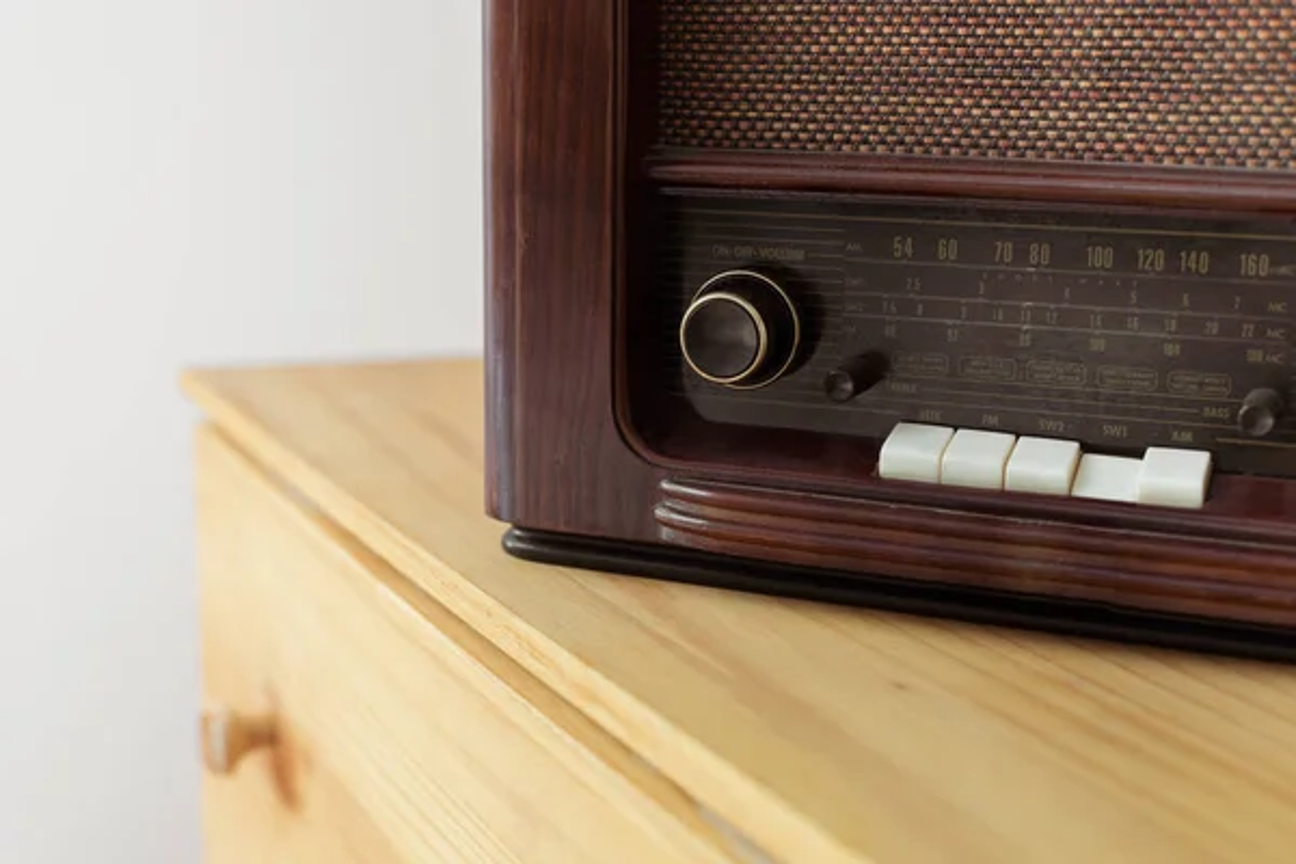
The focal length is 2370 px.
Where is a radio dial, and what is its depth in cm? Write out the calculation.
Location: (741, 331)
Edges: (685, 355), (795, 307)
Size in the image = sqrt((795 - 685)^2 + (355 - 307)^2) = 120 px
Real size ≈ 4.1 cm
Distance from the camera = focal length * real size / size in the image = 2370 * 4.1 / 120 = 81.0 cm
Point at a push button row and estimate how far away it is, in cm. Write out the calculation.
Location: (1044, 467)
Edges: (884, 450), (1208, 484)
Size in the image = sqrt((1208 - 884)^2 + (484 - 450)^2) = 326 px
Real size ≈ 10.5 cm
Distance from the camera = focal length * real size / size in the image = 2370 * 10.5 / 326 = 76.3 cm
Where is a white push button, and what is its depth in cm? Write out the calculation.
Location: (977, 459)
Edges: (940, 474), (1016, 441)
Size in the image = sqrt((1016 - 940)^2 + (474 - 441)^2) = 83 px
Real size ≈ 2.7 cm
Distance from the camera = focal length * real size / size in the image = 2370 * 2.7 / 83 = 77.1 cm
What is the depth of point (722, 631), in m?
0.78
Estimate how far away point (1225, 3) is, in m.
0.72
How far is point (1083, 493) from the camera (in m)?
0.76
